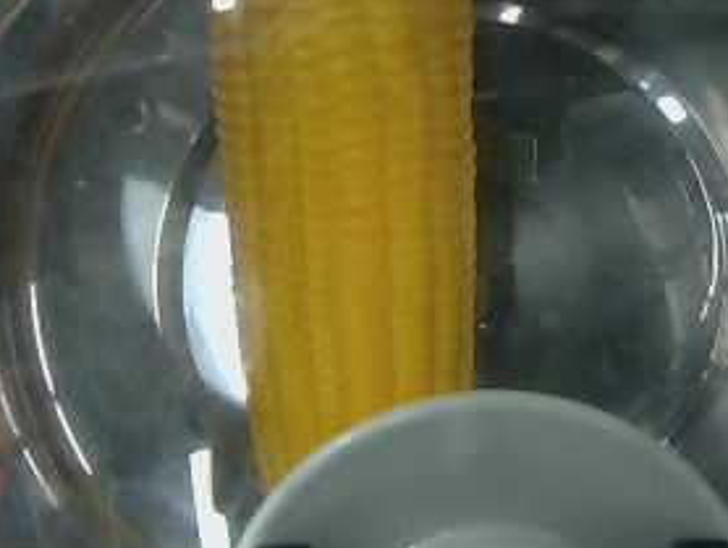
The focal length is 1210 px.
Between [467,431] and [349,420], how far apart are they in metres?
0.08

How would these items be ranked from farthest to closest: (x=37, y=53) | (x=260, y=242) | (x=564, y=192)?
(x=564, y=192)
(x=260, y=242)
(x=37, y=53)

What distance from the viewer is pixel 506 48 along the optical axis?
0.25 metres

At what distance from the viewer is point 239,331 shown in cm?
24.4

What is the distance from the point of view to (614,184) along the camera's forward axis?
10.38 inches

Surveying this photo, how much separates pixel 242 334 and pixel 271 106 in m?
0.05

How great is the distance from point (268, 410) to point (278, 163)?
5.1 cm

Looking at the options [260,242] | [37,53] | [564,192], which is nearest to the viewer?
[37,53]

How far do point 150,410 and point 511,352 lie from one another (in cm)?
8.1

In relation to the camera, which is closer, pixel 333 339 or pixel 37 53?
pixel 37 53

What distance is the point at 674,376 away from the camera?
276mm

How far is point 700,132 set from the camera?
0.830 feet

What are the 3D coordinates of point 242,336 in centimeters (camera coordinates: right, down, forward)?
(-2.4, 1.2, 24.2)

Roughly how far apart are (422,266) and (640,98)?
0.213 feet

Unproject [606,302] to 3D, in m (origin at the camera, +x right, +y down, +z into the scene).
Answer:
(0.055, 0.006, 0.273)

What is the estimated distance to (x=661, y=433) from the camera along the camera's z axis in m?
0.28

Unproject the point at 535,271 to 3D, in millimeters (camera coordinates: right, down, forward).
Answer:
(38, -1, 271)

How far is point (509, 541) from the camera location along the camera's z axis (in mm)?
144

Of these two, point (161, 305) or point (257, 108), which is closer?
point (257, 108)

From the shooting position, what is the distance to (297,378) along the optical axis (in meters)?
0.23

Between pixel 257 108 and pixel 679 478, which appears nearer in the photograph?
pixel 679 478

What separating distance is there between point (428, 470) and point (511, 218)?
12.5 cm

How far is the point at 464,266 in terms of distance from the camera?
23.7cm
